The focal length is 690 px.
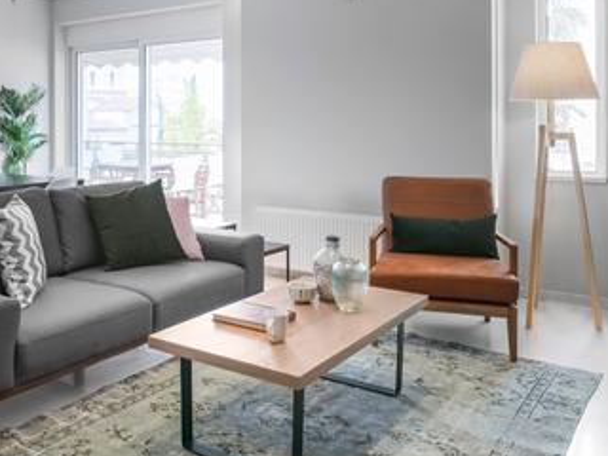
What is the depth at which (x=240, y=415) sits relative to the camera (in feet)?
9.79

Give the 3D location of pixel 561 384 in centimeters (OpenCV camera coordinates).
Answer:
(114, 70, 365)

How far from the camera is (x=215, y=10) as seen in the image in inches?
255

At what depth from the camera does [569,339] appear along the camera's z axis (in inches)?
175

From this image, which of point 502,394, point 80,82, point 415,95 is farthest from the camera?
point 80,82

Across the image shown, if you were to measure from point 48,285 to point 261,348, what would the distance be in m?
1.26

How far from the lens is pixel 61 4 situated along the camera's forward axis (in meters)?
7.23

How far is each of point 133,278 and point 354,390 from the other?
1.16 m

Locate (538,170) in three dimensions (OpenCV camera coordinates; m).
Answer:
(1.43, -0.39, 4.81)

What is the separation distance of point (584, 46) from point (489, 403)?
2.88 meters

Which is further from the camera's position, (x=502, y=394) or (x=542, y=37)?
(x=542, y=37)

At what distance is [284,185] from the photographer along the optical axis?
5.73m

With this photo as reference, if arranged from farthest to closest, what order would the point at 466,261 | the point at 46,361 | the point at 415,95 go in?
the point at 415,95, the point at 466,261, the point at 46,361

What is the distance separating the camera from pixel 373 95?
529 centimetres

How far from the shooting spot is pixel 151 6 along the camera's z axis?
6.66m

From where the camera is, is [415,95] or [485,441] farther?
[415,95]

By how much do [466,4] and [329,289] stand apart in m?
2.67

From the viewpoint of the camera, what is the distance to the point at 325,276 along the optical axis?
316 cm

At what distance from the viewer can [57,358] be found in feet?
9.03

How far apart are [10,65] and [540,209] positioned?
525 centimetres

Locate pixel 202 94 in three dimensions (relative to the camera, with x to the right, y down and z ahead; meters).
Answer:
(-1.02, -1.34, 6.77)

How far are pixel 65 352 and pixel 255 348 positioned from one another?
83 cm

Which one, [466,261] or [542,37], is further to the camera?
[542,37]
